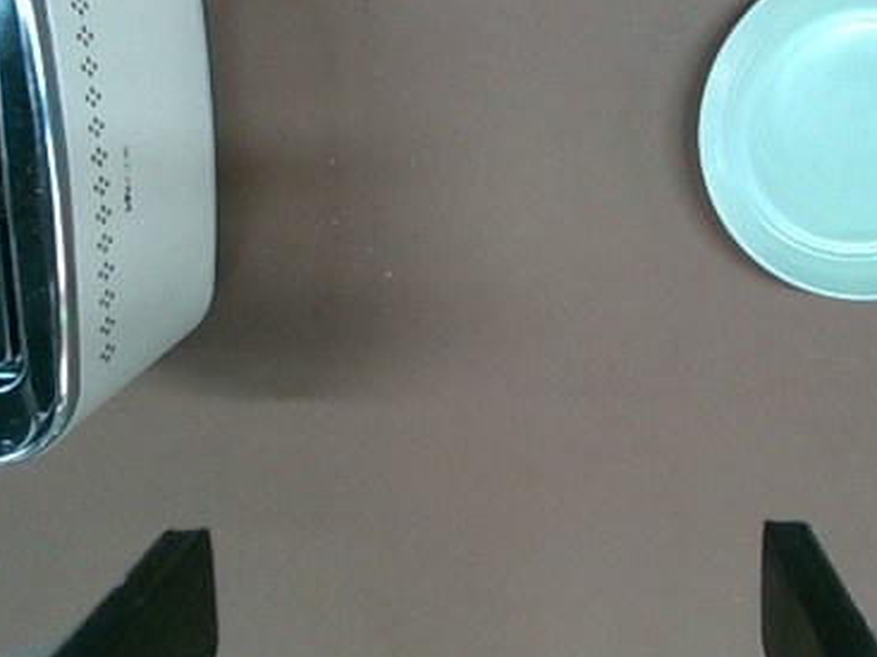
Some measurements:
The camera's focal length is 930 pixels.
**Question:** What's the z-distance of the toaster near (118, 189) from the camera?
A) 43 centimeters
B) 28 centimeters
C) 64 centimeters
D) 97 centimeters
**Answer:** A

**Question:** In the left-right direction, how far is the toaster near (118, 189) from the fingers?
A) 19 centimeters right
B) 19 centimeters left
**Answer:** B

**Question:** How far do you have to raise or lower the gripper, in its own frame, to point straight at the toaster near (118, 189)?
A) 4 centimeters up
B) 4 centimeters down
**Answer:** A

